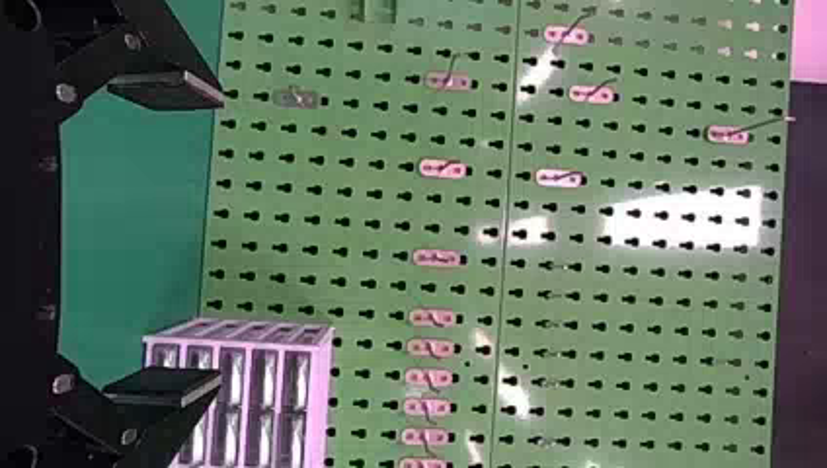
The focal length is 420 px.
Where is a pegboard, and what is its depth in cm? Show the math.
Location: (607, 291)
Edge pixels: (207, 234), (779, 234)
Size in pixels = 779 - 207 = 572 px
Actual size: about 96.9 cm
Distance from the camera = focal length * actual size / size in pixels = 420 * 96.9 / 572 = 71.2 cm
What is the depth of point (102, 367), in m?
0.456
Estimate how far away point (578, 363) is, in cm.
70.5
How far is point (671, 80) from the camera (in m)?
0.721
